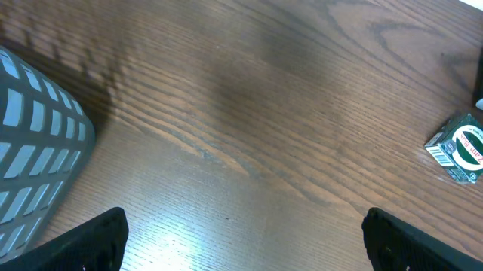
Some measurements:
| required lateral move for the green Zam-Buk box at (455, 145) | Right |
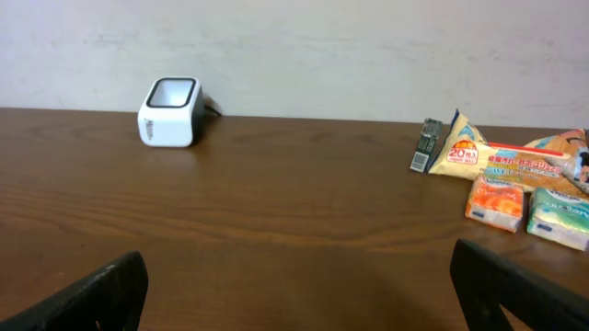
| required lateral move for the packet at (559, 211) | Right |
